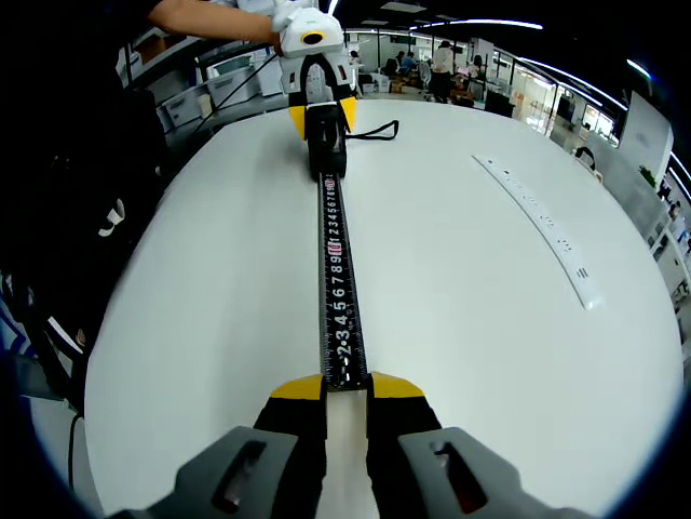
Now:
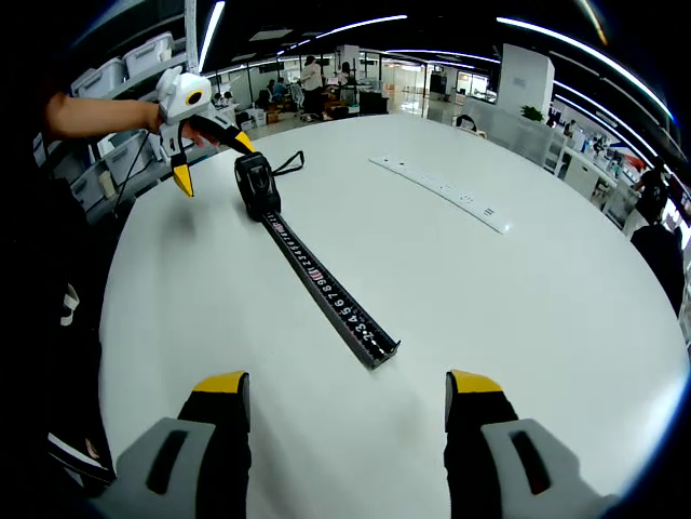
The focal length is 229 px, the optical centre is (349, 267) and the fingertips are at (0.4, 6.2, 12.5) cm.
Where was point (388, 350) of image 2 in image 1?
[355, 381]
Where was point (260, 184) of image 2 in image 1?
[322, 137]
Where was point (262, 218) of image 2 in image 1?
[318, 173]
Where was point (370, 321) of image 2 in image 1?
[358, 334]
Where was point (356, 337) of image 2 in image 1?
[328, 345]
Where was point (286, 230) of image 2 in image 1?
[336, 190]
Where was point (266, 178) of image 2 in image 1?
[332, 133]
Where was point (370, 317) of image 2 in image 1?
[361, 328]
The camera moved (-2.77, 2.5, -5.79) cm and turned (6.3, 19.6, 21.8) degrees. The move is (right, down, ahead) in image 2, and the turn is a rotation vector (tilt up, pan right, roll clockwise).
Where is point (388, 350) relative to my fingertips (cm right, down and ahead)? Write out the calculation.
Match in image 1: (355, 381)
Lens distortion: too large to triangulate
Depth by eye ≈ 16.0 cm
Right of the camera ≈ 2.9 cm
Down from the camera ≈ 6.2 cm
Offset = (right, down, depth) - fingertips = (2.9, 6.2, 16.0) - (0.4, 6.2, 12.5) = (2.5, 0.0, 3.5) cm
Is that point where the fingertips would close? no
